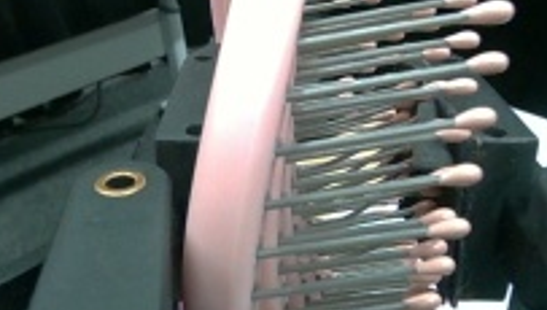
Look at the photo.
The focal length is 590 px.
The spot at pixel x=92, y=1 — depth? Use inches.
About 73 inches from the camera.
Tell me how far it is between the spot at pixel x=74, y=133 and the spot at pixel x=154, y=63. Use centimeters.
Around 51 centimeters, point to point.
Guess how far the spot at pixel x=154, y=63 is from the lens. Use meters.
2.31 meters or so.
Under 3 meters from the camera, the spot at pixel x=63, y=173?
yes
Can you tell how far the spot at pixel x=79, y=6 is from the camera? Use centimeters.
183 centimeters, roughly.
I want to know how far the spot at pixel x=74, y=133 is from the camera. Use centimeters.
It's about 193 centimeters away.
